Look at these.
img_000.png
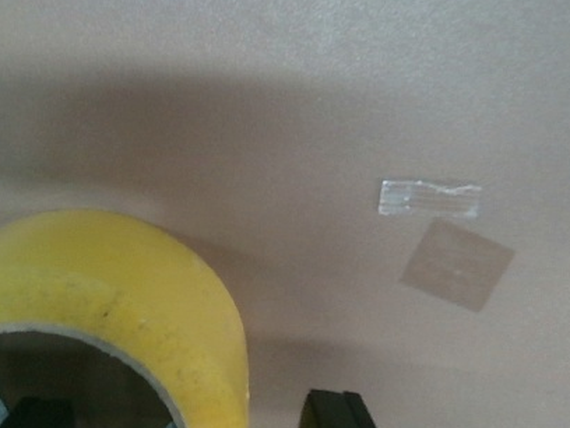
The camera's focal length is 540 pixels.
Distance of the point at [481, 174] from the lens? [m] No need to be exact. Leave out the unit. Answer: 0.17
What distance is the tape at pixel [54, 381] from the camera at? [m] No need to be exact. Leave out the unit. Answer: 0.18
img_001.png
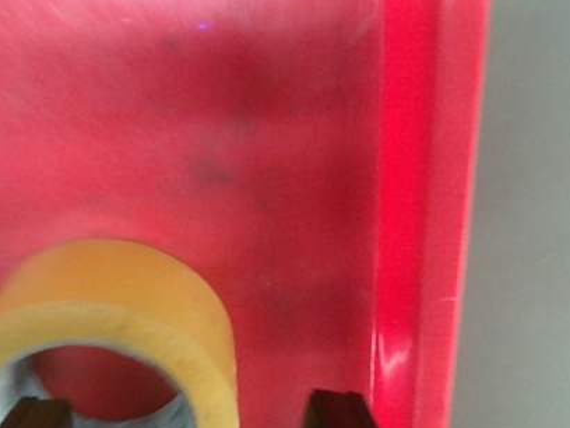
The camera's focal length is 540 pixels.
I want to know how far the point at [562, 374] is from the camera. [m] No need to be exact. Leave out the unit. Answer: 0.26
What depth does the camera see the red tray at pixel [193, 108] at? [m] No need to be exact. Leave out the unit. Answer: 0.19
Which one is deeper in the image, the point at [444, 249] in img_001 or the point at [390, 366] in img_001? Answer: point at [390, 366] in img_001
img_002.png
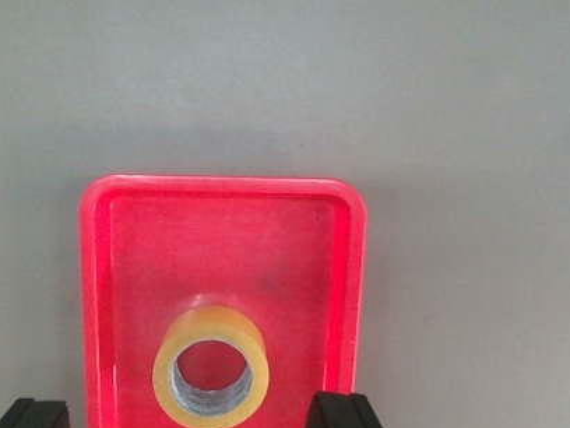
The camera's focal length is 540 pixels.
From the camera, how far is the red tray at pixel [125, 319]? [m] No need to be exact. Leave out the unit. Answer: 0.53
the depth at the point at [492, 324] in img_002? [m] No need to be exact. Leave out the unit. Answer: 0.57
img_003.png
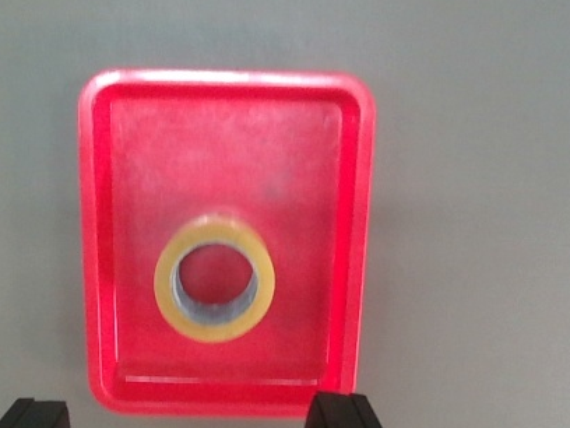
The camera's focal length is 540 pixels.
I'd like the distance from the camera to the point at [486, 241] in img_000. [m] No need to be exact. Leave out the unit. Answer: 0.18
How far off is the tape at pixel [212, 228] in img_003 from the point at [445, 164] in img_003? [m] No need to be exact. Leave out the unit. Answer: 0.23
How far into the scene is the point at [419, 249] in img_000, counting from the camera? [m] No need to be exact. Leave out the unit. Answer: 0.18
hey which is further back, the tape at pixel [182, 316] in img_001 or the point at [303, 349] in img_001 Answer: point at [303, 349] in img_001
